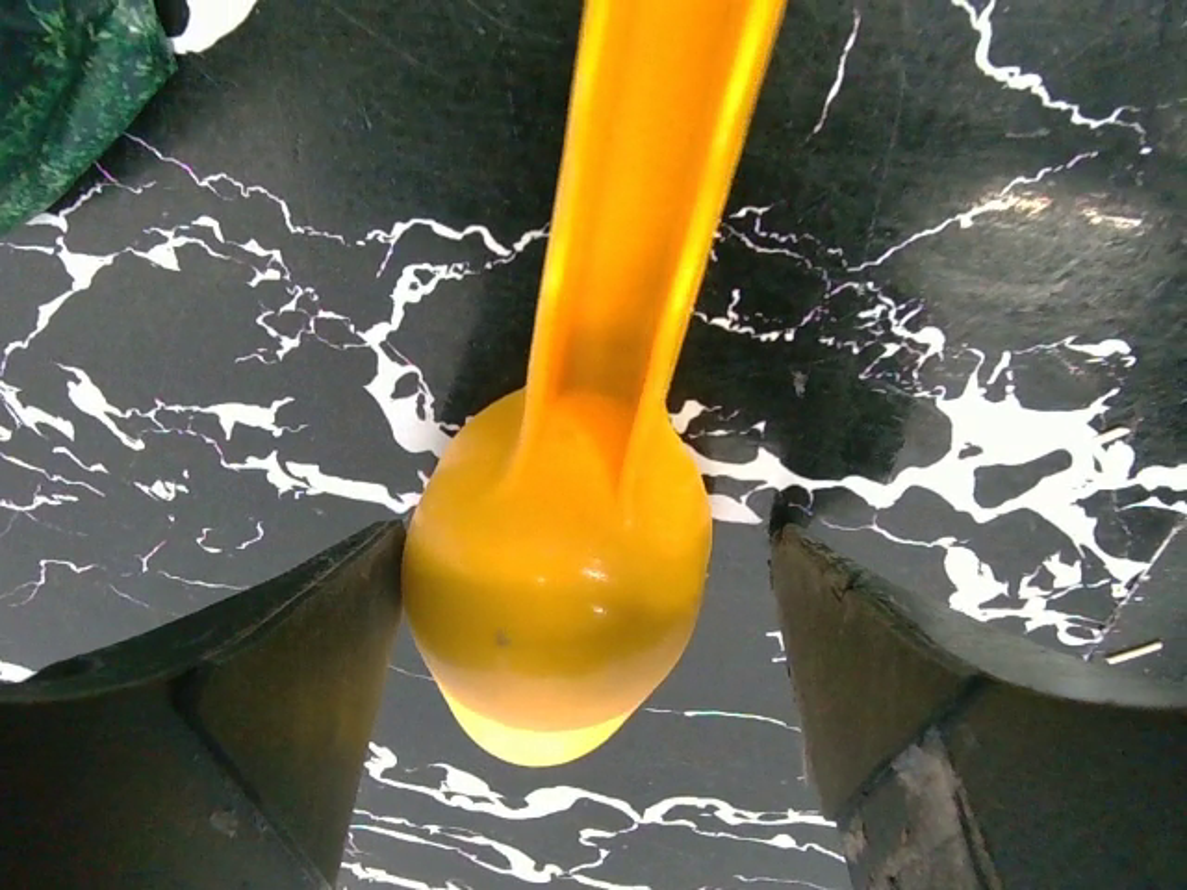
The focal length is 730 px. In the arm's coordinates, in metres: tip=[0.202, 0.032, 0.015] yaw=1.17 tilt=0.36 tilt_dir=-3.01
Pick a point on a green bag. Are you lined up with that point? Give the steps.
Green bag: at (84, 63)
Where the gripper would land: (586, 545)
Error right in the picture: about -0.080 m
Error up in the picture: about 0.087 m
Picture right, in the arm's axes = (cos(yaw), sin(yaw)) = (cos(1.17), sin(1.17)) = (0.390, 0.921)
Picture up, in the arm's axes = (-sin(yaw), cos(yaw)) = (-0.921, 0.390)
Move = error right * picture right + error up * picture up = -0.080 * (0.390, 0.921) + 0.087 * (-0.921, 0.390) = (-0.111, -0.040) m
Target = tip + move = (0.202, 0.032) + (-0.111, -0.040) = (0.091, -0.008) m
Length of the move = sqrt((-0.111)^2 + (-0.040)^2) = 0.118 m
Lined up (within 0.02 m)? 0.118 >= 0.02, so no
